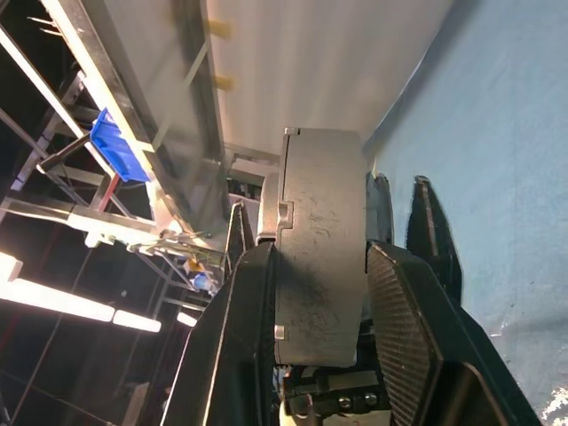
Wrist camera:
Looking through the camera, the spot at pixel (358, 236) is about 9.9 cm away.
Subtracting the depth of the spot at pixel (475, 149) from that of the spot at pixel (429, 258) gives -31.4 cm.
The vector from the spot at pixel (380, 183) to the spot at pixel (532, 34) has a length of 39.1 cm.
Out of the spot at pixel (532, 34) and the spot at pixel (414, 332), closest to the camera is the spot at pixel (414, 332).
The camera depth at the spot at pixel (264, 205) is 11.2 cm.
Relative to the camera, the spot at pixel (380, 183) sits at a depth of 12.0 cm.
